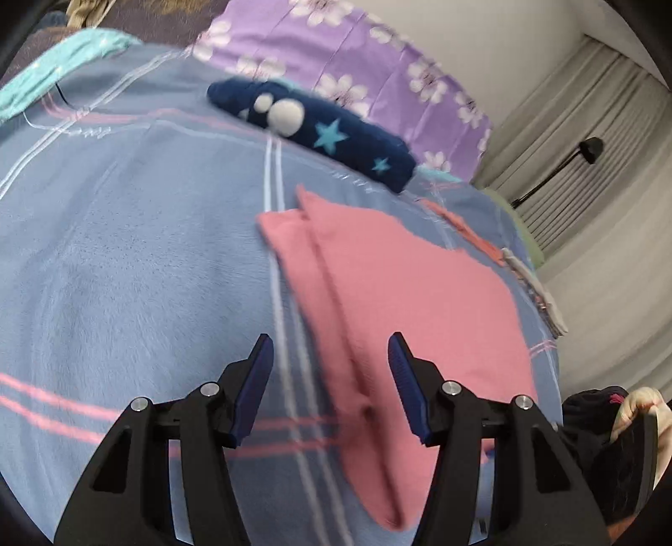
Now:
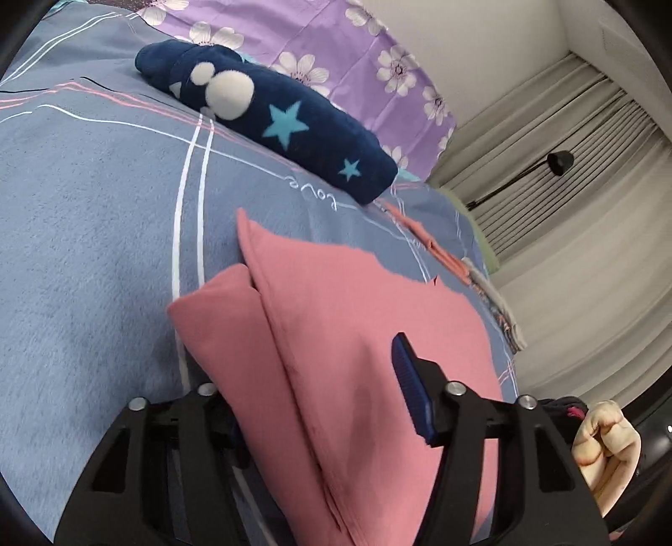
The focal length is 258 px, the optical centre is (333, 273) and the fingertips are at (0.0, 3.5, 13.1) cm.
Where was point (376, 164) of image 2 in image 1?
[398, 160]
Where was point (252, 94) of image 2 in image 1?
[304, 115]
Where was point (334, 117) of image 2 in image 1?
[362, 128]
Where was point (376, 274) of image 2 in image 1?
[396, 230]
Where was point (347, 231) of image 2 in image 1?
[376, 206]
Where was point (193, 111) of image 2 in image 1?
[261, 130]
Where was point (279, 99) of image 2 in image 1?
[323, 118]
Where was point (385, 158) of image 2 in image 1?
[403, 155]
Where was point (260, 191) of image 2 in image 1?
[315, 178]
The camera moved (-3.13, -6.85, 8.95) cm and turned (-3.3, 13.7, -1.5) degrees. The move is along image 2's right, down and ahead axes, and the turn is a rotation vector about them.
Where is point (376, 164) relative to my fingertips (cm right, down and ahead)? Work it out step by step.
In image 1: (398, 160)
Lens distortion: too large to triangulate
Estimated depth ≈ 28.8 cm
Right of the camera ≈ 5.1 cm
Down from the camera ≈ -13.1 cm
Offset = (right, down, depth) - fingertips = (5.1, -13.1, 28.8) - (0.0, 3.5, 13.1) = (5.1, -16.6, 15.7) cm
Between the fingers? no
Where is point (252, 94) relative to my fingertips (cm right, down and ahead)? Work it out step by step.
In image 1: (304, 115)
Lens distortion: too large to triangulate
Estimated depth ≈ 22.7 cm
Right of the camera ≈ -9.0 cm
Down from the camera ≈ -20.0 cm
Offset = (right, down, depth) - fingertips = (-9.0, -20.0, 22.7) - (0.0, 3.5, 13.1) = (-9.0, -23.5, 9.6) cm
Between the fingers? no
